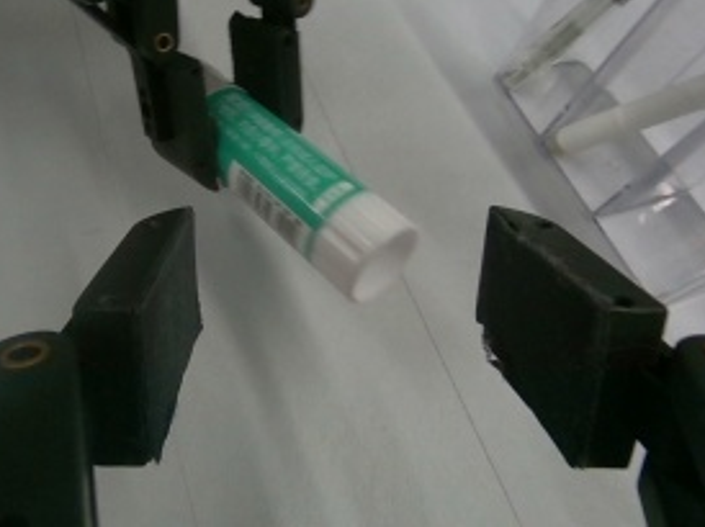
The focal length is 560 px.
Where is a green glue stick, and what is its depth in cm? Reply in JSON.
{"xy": [353, 237], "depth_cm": 13.5}
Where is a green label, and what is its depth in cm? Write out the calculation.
Location: (266, 150)
Edges: (242, 194), (294, 133)
Size in pixels = √((294 − 242)² + (194 − 133)²) = 80 px
Physical size ≈ 2.2 cm
Distance = focal length × physical size ÷ size in pixels = 560 × 2.2 ÷ 80 = 15.4 cm
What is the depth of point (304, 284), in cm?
19.9
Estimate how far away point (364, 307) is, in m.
0.20
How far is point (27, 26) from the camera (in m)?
0.24
